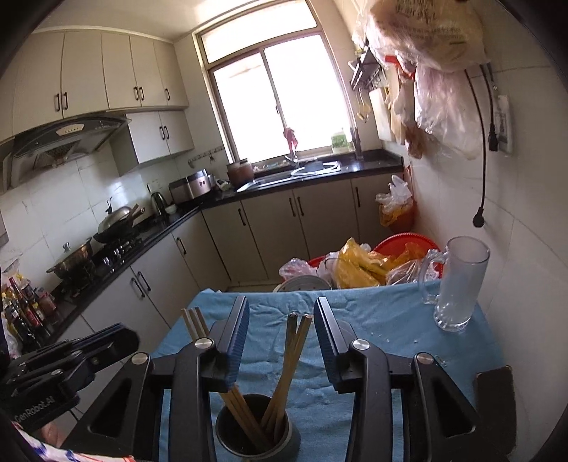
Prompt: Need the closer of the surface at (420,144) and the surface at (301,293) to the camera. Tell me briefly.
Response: Looks like the surface at (301,293).

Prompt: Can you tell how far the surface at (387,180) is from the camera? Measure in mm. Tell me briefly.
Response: Roughly 1137mm.

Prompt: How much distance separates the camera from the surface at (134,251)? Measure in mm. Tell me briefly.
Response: The depth is 1007mm.

